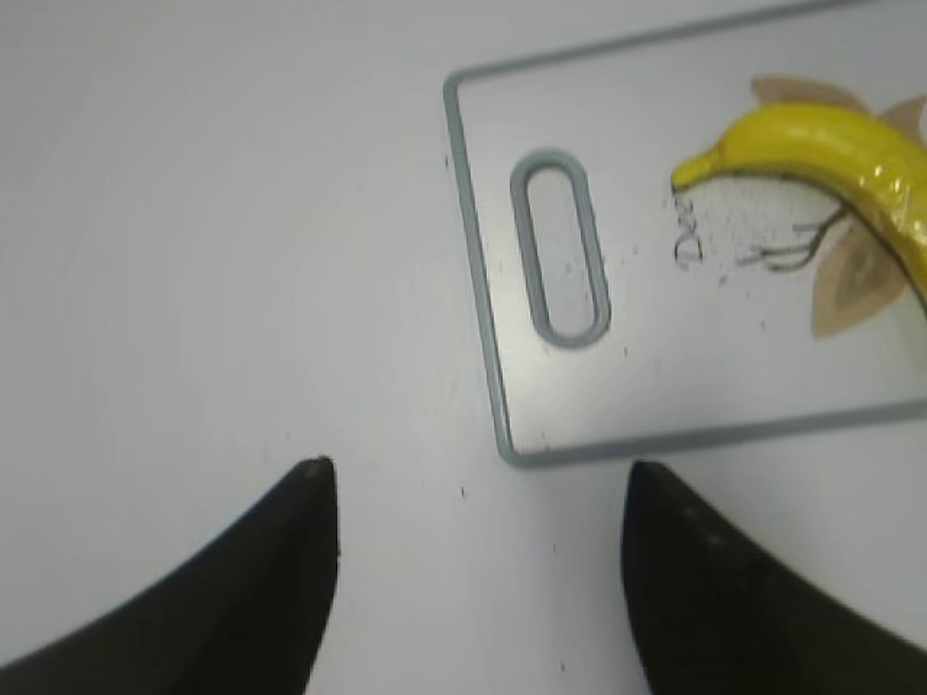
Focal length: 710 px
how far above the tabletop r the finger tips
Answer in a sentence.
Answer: To bring its tips level with the tabletop, the hand must descend 10 inches.
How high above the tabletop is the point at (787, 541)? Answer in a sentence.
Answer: The point at (787, 541) is 0 inches above the tabletop.
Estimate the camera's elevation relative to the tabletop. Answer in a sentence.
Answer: The camera is 14 inches above the tabletop.
